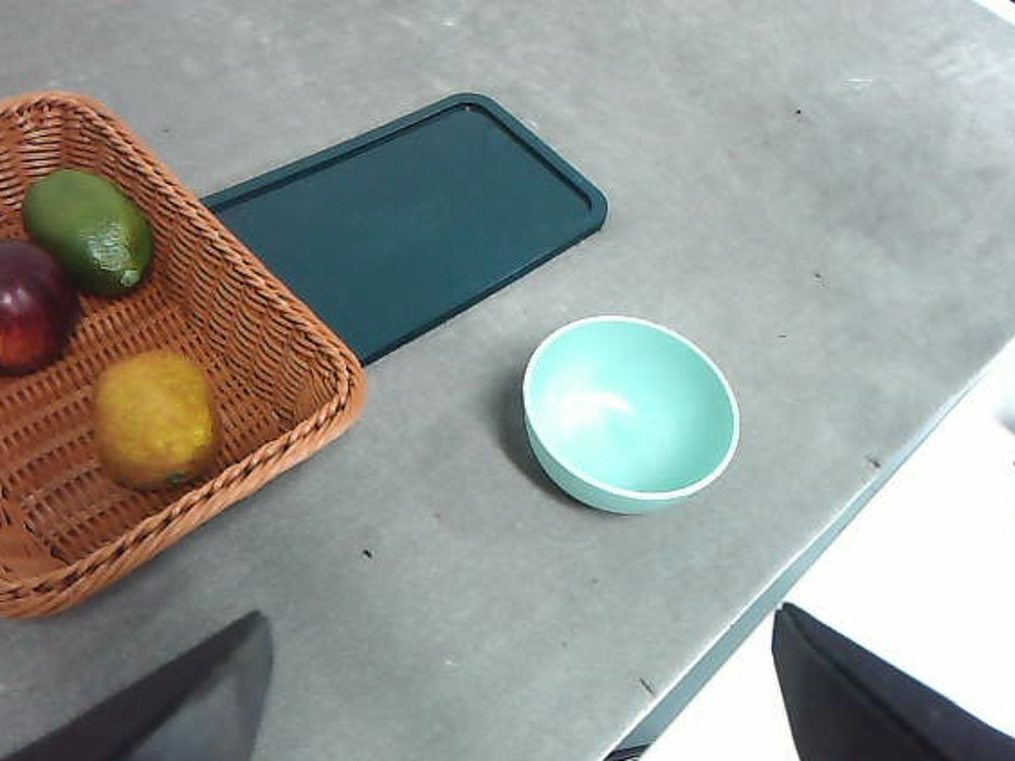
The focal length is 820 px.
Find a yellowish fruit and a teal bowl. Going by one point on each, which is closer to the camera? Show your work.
Yellowish fruit: pixel (89, 231), depth ≈ 43.4 cm
Teal bowl: pixel (633, 412), depth ≈ 49.7 cm
Comparison: 43.4 < 49.7
Answer: yellowish fruit
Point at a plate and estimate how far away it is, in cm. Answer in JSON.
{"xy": [408, 217], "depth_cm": 56.3}
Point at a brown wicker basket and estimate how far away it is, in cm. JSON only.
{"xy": [280, 307], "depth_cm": 42.2}
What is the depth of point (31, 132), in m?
0.481
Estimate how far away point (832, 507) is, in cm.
49.6
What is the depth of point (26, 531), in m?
0.390
